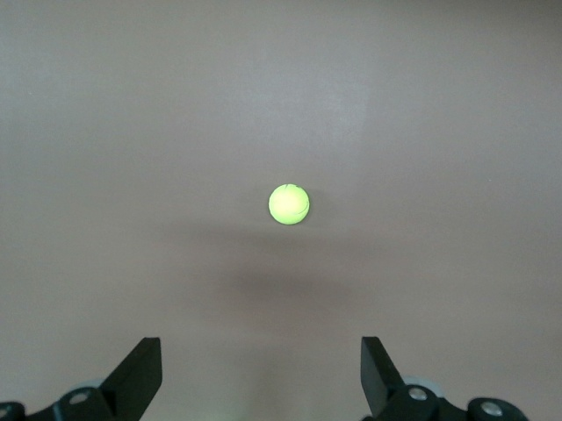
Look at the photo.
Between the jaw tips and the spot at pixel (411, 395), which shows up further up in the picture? the jaw tips
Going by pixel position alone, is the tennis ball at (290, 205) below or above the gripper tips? above
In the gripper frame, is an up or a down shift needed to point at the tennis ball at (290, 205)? up
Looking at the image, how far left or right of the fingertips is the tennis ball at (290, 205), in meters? 0.020 right
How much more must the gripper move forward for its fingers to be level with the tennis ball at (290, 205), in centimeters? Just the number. 38.1
